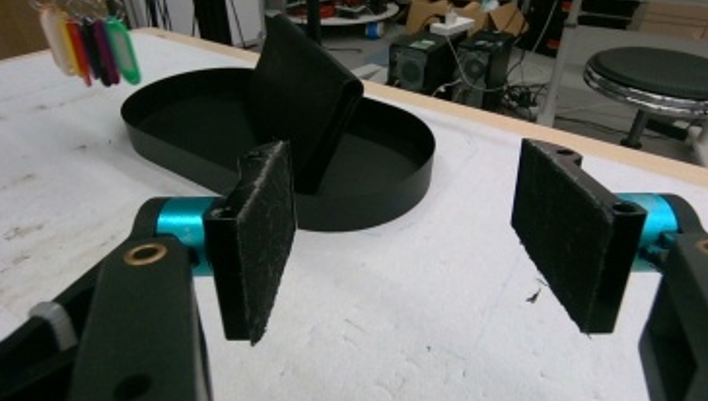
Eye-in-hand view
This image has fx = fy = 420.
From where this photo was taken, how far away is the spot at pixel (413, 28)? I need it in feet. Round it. Around 8 ft.
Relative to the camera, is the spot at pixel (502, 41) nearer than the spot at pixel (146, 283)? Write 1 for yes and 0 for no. 0
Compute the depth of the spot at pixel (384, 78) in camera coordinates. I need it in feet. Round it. Around 6 ft.
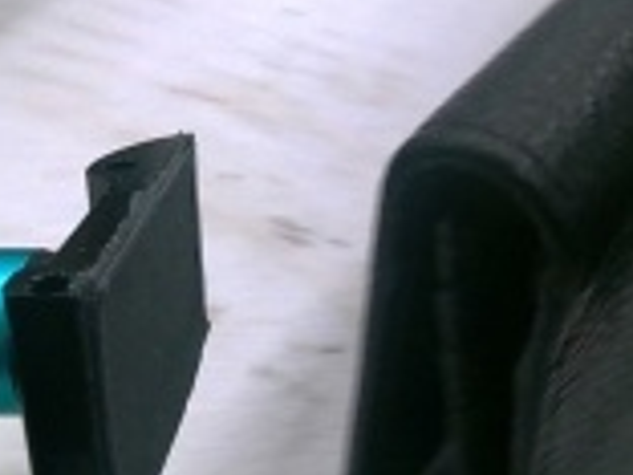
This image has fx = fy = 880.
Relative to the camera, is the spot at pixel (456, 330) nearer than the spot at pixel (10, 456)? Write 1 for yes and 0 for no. 1
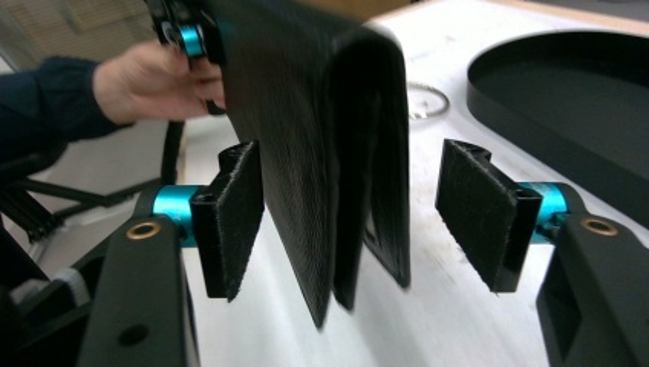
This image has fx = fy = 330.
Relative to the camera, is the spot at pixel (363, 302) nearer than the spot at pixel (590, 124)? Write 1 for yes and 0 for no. 1
